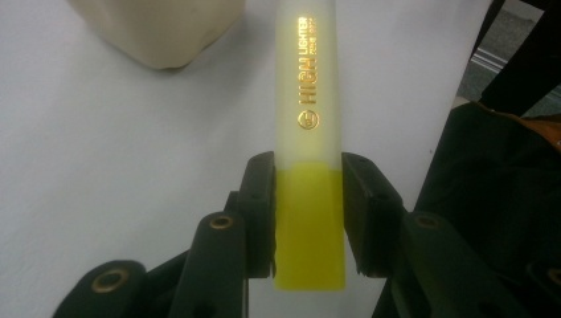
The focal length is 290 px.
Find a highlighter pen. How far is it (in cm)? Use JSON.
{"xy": [310, 248], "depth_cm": 8.1}
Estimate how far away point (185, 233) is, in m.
0.14
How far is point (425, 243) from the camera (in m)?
0.06
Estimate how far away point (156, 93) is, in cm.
16.5
